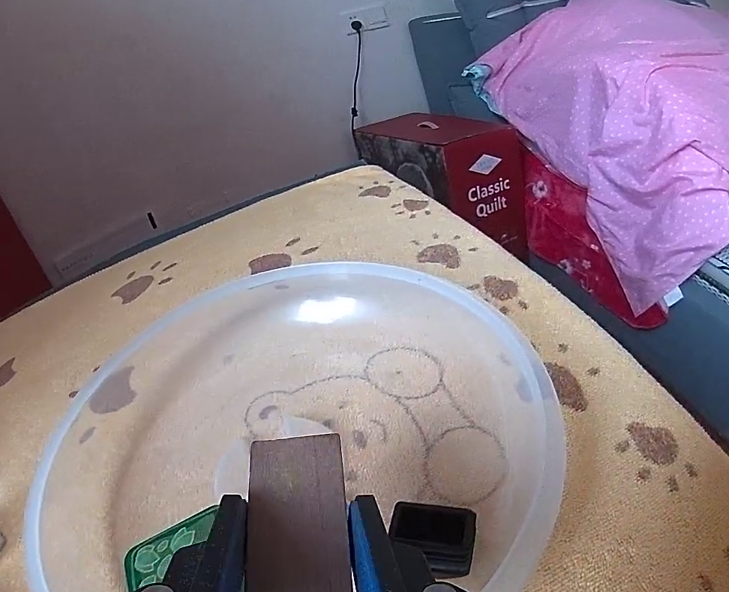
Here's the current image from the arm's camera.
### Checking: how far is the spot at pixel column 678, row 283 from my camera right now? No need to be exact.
87 cm.

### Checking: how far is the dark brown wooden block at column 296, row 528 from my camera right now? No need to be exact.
10 cm.

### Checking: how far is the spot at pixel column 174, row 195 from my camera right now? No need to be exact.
149 cm.

